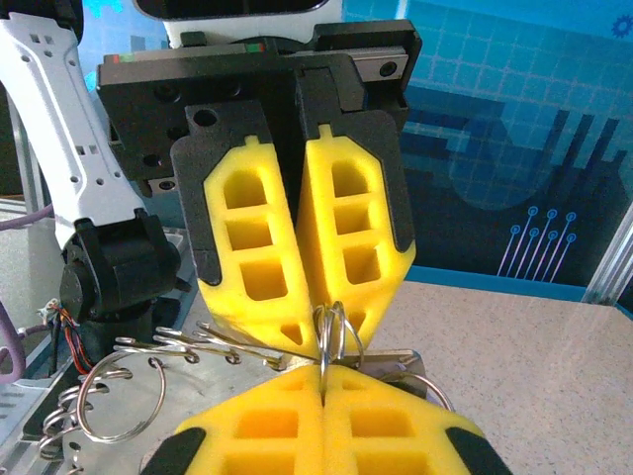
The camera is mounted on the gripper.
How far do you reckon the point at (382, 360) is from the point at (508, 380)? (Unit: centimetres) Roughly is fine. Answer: 44
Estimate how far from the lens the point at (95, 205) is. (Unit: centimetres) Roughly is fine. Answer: 32
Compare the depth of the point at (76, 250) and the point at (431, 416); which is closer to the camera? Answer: point at (431, 416)
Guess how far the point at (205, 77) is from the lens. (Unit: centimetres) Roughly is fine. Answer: 10
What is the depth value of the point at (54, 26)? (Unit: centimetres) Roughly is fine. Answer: 34
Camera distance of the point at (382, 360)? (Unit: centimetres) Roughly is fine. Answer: 10
